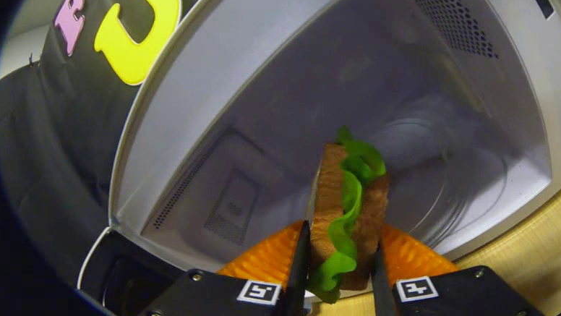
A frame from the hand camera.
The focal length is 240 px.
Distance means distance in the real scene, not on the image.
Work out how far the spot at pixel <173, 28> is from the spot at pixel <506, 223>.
22.9 inches

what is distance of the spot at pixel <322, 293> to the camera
4.0 inches

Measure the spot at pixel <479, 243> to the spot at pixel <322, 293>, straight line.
4.8 inches

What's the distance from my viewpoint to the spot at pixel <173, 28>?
14.6 inches

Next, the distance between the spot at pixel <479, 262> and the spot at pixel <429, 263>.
4.5 inches

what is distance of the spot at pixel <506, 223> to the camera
3.9 inches

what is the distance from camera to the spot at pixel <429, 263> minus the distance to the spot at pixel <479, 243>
-1.6 inches

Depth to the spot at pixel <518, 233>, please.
3.9 inches

